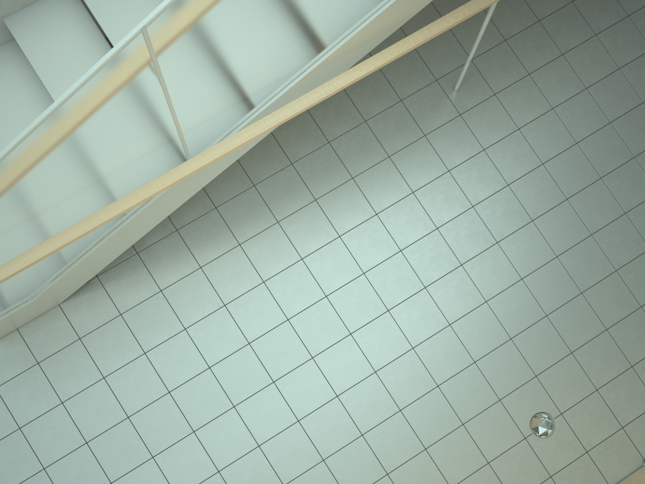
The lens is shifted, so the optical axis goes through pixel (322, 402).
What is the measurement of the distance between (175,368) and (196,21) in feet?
6.74

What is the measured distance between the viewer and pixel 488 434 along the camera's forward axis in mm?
3788

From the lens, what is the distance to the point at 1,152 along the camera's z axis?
232 centimetres

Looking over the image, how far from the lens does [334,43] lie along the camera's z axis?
2.94m

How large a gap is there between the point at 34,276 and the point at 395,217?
2.46 metres

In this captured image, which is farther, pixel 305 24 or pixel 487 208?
pixel 487 208

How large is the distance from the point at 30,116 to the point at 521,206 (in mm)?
3449

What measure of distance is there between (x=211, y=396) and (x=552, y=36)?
3.79m

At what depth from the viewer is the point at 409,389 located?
12.4 feet

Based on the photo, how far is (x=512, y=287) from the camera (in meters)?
3.91

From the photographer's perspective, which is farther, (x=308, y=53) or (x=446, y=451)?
(x=446, y=451)

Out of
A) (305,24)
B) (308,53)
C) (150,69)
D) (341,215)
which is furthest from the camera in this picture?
(341,215)

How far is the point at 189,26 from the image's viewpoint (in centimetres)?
229

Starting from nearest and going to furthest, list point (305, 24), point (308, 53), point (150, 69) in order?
point (150, 69) → point (305, 24) → point (308, 53)

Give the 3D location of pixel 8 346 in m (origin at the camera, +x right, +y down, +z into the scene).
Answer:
(-2.15, -0.38, 3.67)

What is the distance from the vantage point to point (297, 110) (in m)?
3.05

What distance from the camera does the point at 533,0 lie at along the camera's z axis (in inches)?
163

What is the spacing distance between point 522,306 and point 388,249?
3.49ft

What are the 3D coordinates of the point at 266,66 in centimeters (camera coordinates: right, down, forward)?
(-29, -175, 279)

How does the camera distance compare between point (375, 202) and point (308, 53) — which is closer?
point (308, 53)

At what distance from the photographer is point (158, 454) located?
12.0 feet

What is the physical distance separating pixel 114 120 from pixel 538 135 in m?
3.10

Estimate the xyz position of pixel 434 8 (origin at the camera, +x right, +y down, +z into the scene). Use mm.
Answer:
(861, -3014, 4099)
